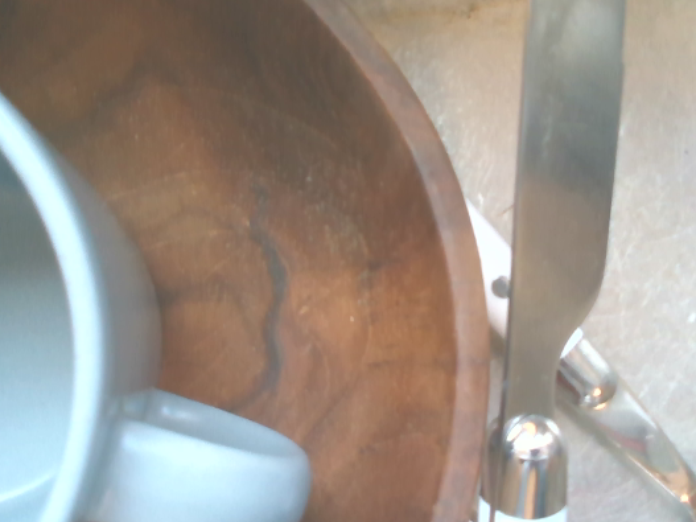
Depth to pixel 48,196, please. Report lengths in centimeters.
9.4 cm

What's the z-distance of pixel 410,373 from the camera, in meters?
0.156 m

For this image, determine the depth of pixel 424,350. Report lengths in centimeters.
15.3 cm

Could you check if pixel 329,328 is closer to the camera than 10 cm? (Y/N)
N

